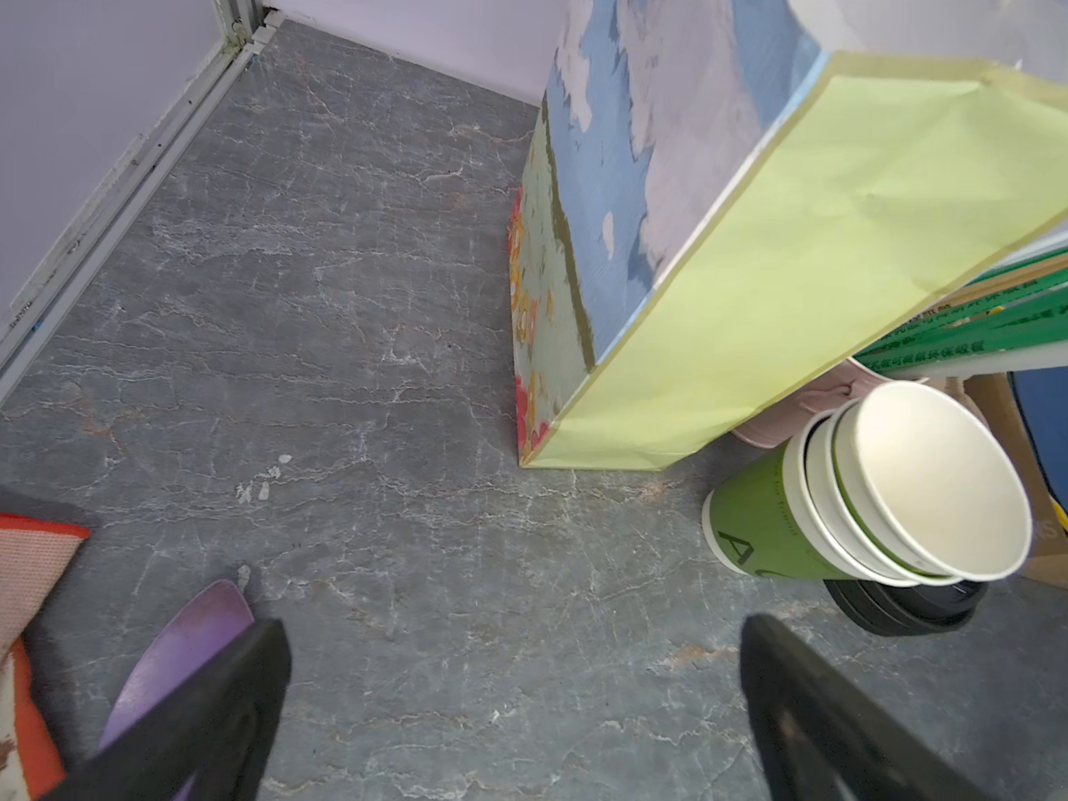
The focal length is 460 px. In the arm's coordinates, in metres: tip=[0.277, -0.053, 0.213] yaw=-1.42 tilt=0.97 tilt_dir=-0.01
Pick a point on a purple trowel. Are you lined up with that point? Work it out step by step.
Purple trowel: at (215, 617)
Spot straight below the gripper: (419, 650)
Error right in the picture ≈ -0.108 m
Error up in the picture ≈ 0.015 m
Picture right, in the arm's axes = (cos(yaw), sin(yaw)) = (cos(-1.42), sin(-1.42)) = (0.150, -0.989)
Picture up, in the arm's axes = (-sin(yaw), cos(yaw)) = (0.989, 0.150)
Move = error right × picture right + error up × picture up = -0.108 × (0.150, -0.989) + 0.015 × (0.989, 0.150) = (-0.001, 0.109) m
New position = tip + move = (0.277, -0.053) + (-0.001, 0.109) = (0.276, 0.056) m
Distance to move = √((-0.001)² + 0.109²) = 0.109 m
Lined up (within 0.02 m)? 0.109 ≥ 0.02, so no
